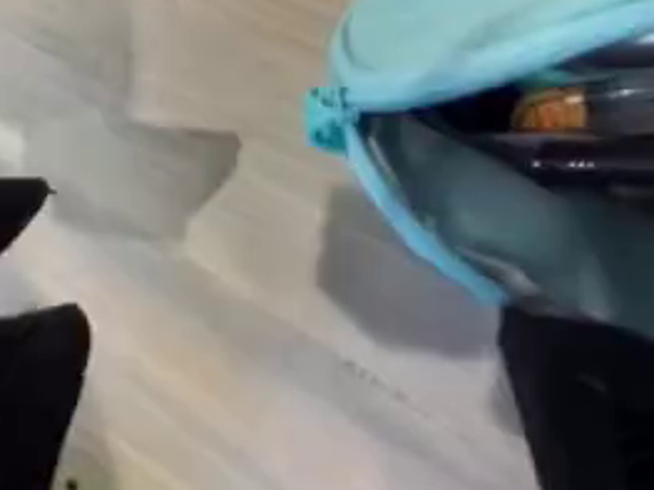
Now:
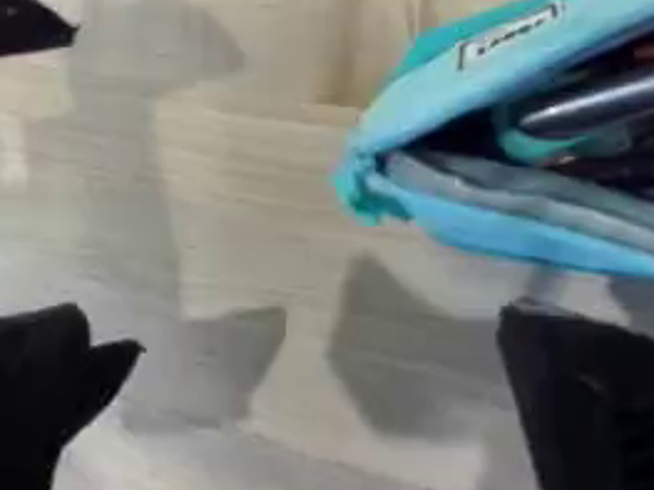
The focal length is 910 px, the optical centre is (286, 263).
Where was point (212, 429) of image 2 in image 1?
[148, 243]
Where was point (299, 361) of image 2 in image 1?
[245, 199]
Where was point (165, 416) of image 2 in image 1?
[102, 217]
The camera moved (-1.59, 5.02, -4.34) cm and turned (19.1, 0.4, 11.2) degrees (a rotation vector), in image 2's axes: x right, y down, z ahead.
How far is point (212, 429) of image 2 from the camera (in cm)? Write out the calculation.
In image 1: (148, 243)
Lens distortion: small
Without the rotation = (148, 243) rotated by (-19.1, -0.4, -11.2) degrees = (163, 584)
Parallax in y = 584 − 429 = 155 px
Pixels from centre = 584 − 263 = 321 px
Depth = (focal length × move down − pixels from centre × move ahead) ÷ parallax = (910 × 5.02 − 321 × (-4.34)) ÷ 155 = (4568.2 − (-1393.14)) ÷ 155 = 5961.34 ÷ 155 = 38.5 cm
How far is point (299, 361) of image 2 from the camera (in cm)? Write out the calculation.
In image 1: (245, 199)
Lens distortion: small
Without the rotation = (245, 199) rotated by (-19.1, -0.4, -11.2) degrees = (256, 517)
Parallax in y = 517 − 361 = 156 px
Pixels from centre = 517 − 263 = 254 px
Depth = (focal length × move down − pixels from centre × move ahead) ÷ parallax = (910 × 5.02 − 254 × (-4.34)) ÷ 156 = (4568.2 − (-1102.36)) ÷ 156 = 5670.56 ÷ 156 = 36.3 cm
